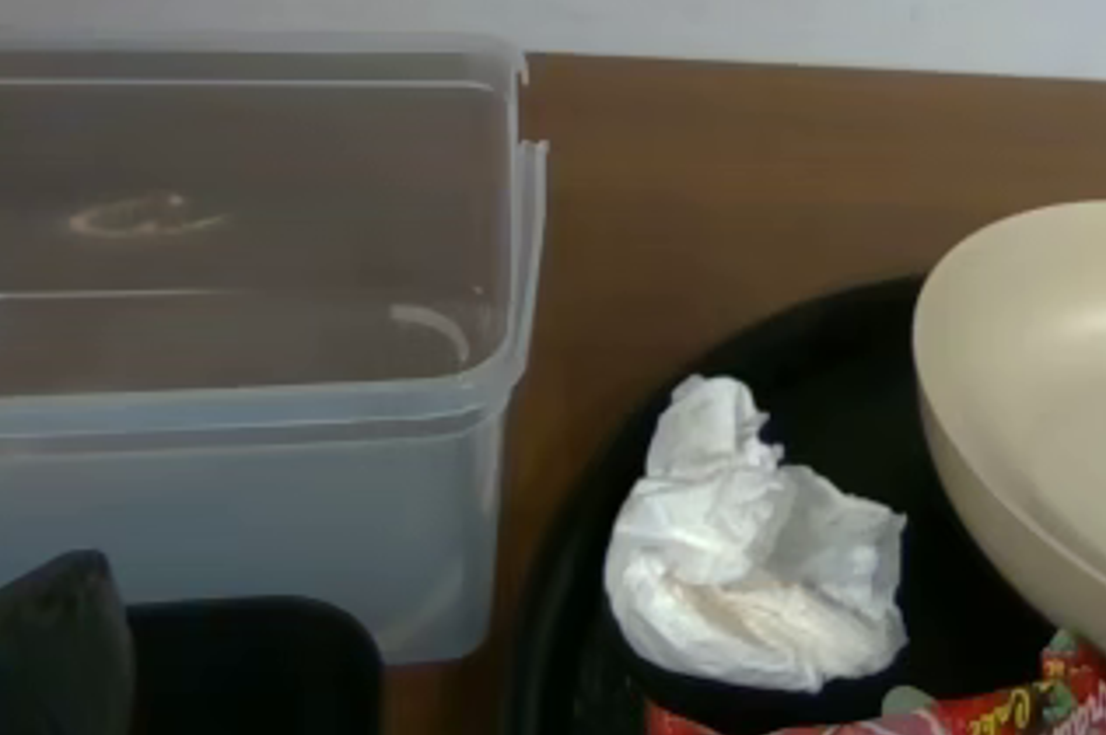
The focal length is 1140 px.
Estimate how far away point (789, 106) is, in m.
0.59
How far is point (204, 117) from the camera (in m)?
0.37
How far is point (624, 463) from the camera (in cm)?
33.1
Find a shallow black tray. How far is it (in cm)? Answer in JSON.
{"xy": [820, 362], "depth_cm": 39.3}
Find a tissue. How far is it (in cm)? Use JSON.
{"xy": [750, 568], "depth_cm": 29.2}
